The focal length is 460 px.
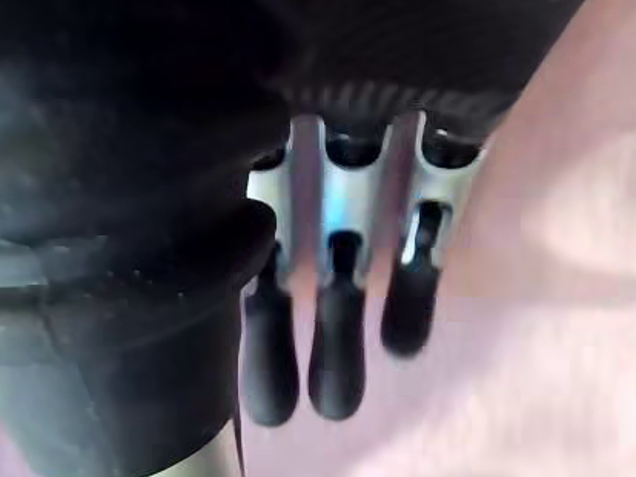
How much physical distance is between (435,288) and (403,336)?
1.7 cm

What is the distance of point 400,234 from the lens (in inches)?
4.94

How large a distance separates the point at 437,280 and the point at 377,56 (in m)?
0.068

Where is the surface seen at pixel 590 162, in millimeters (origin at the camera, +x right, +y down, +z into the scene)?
(73, -20, 129)

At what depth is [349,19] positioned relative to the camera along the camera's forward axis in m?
0.075

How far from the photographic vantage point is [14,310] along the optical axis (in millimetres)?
52

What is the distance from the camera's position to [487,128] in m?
0.103

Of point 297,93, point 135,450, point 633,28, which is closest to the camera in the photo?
point 135,450

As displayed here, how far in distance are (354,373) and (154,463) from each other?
7.5cm

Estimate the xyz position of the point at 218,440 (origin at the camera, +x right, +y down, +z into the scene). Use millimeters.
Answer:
(-17, 34, 75)

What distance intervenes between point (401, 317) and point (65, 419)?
0.093m

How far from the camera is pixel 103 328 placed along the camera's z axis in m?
0.054

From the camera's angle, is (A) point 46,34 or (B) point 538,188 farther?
(B) point 538,188

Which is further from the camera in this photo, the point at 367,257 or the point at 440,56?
the point at 367,257

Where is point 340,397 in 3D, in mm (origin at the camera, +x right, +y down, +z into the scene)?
(7, 48, 134)

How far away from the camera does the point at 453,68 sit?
86mm

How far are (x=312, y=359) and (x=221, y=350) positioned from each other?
71 mm

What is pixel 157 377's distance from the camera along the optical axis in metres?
0.062

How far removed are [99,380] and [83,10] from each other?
4.3cm

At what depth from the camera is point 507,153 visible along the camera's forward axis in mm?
127

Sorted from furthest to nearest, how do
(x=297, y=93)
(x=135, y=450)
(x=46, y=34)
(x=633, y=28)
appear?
(x=633, y=28) > (x=297, y=93) > (x=135, y=450) > (x=46, y=34)

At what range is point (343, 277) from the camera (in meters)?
0.128

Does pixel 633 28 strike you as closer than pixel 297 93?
No
